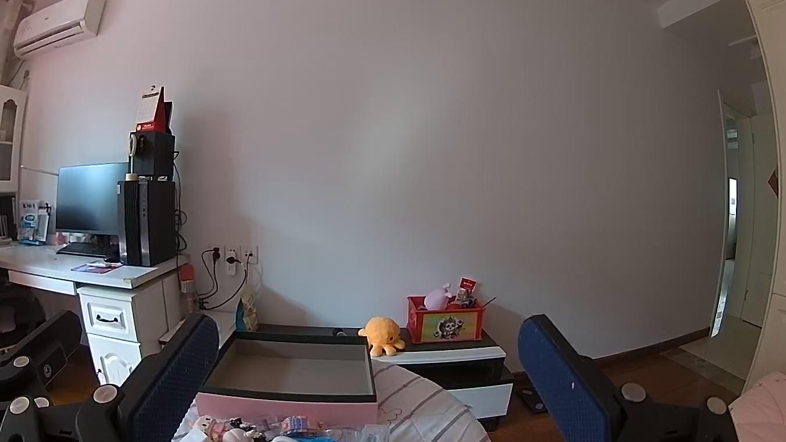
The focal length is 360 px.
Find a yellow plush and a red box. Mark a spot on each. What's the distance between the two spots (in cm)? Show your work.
Yellow plush: at (381, 336), depth ~ 141.7 cm
Red box: at (445, 318), depth ~ 151.6 cm
Difference in the image plane ~ 29.1 cm
Depth difference = 151.6 - 141.7 = 9.9 cm
Straight-line distance = sqrt(difference in the image plane**2 + depth difference**2) = sqrt(29.1**2 + 9.9**2) = 30.7 cm
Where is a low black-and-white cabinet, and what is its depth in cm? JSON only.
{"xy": [454, 356], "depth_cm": 137.6}
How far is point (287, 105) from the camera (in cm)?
165.1
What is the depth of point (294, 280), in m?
1.682
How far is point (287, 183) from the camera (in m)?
1.663
